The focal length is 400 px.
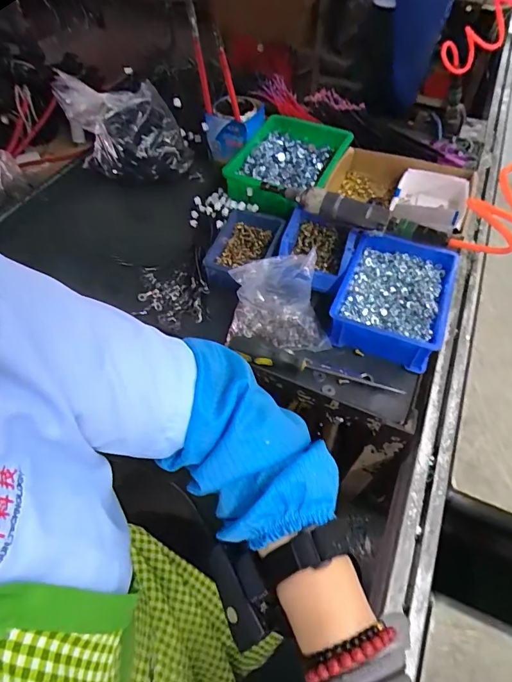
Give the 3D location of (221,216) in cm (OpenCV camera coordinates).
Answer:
(-6.0, -21.7, 70.8)

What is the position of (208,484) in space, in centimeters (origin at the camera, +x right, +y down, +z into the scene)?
(-3.5, 10.7, 30.3)

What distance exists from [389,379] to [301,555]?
1.056 ft

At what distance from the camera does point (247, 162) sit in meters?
0.760

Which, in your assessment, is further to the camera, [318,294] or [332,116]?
[332,116]

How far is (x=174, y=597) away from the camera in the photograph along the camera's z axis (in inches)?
19.51

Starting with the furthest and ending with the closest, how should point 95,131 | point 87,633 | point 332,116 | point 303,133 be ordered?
1. point 332,116
2. point 303,133
3. point 95,131
4. point 87,633

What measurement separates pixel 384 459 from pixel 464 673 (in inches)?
9.82

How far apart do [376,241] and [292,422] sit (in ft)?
1.242

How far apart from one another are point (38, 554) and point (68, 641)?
6.2cm

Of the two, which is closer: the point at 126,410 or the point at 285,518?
the point at 126,410

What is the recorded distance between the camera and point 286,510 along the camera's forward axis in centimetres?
29.7

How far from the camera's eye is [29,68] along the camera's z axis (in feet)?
3.850

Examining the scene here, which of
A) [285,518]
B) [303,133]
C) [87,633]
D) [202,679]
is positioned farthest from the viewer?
[303,133]

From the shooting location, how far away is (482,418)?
0.532 meters

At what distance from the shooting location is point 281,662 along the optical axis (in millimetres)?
890

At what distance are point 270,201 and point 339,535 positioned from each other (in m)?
0.575

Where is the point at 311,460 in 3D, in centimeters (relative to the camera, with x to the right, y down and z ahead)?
(4.2, 9.1, 30.7)

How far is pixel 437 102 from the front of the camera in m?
1.987

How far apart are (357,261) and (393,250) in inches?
2.51

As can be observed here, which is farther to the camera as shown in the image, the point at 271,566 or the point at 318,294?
the point at 318,294

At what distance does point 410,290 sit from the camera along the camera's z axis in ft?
1.977

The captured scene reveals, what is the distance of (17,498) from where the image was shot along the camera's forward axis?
218mm
